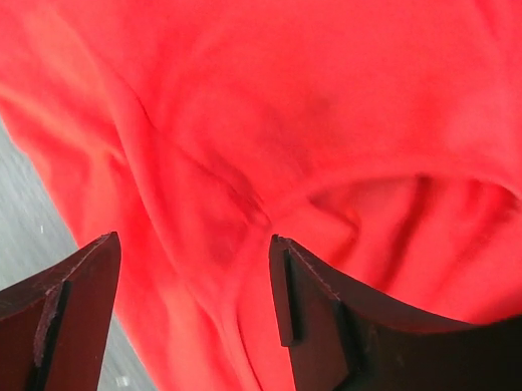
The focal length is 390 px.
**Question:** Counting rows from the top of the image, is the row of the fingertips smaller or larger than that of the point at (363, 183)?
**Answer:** larger

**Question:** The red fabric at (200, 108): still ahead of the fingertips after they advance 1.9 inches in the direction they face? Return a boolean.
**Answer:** true

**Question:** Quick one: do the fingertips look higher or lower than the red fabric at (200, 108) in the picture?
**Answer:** lower

